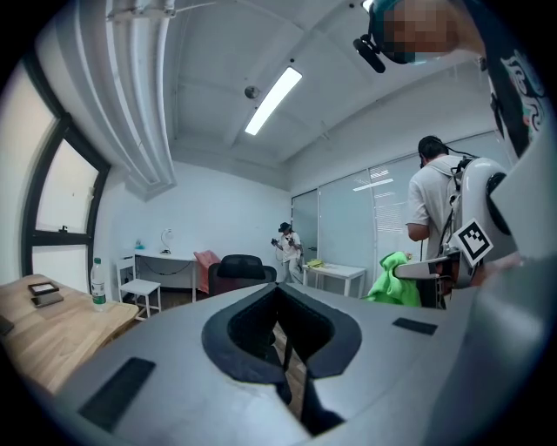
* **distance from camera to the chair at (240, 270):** 0.93 meters
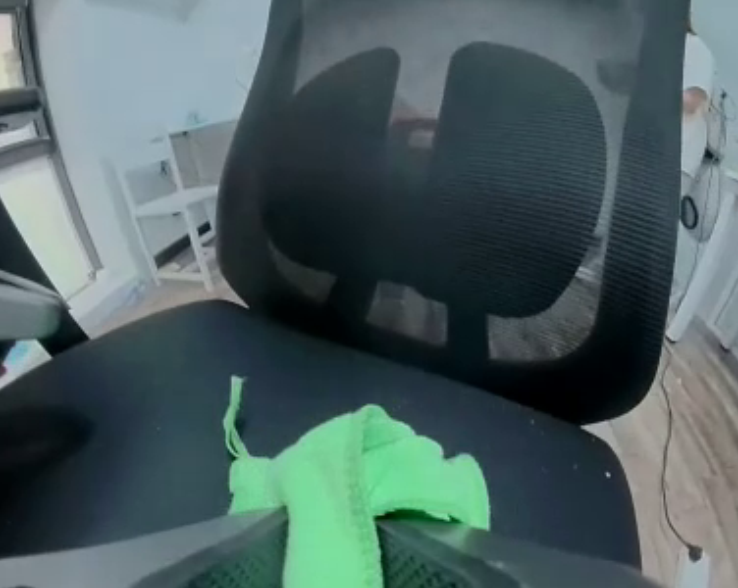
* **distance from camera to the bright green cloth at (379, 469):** 0.09 meters
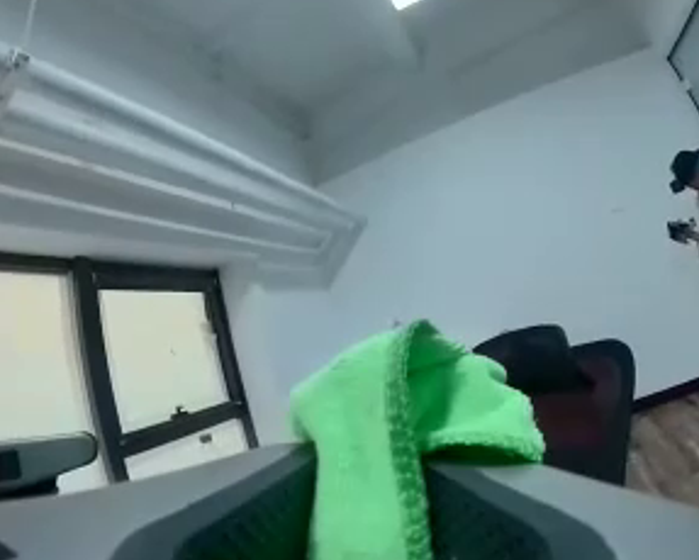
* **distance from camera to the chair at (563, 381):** 0.79 meters
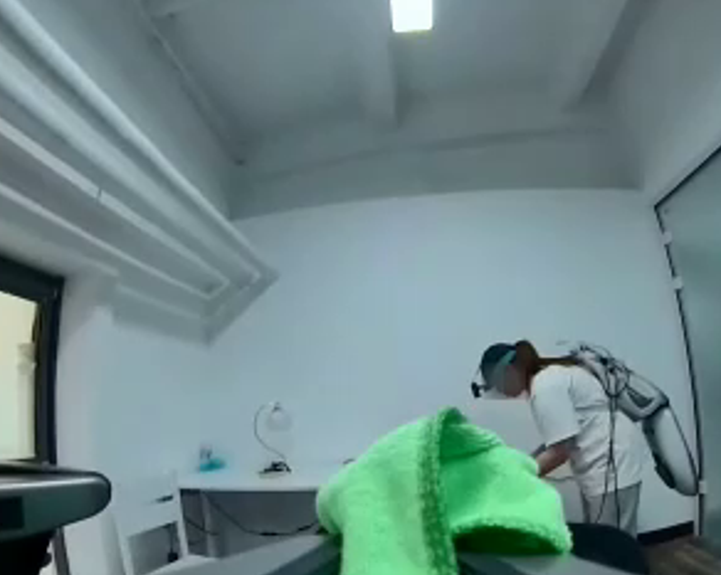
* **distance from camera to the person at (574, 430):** 1.16 meters
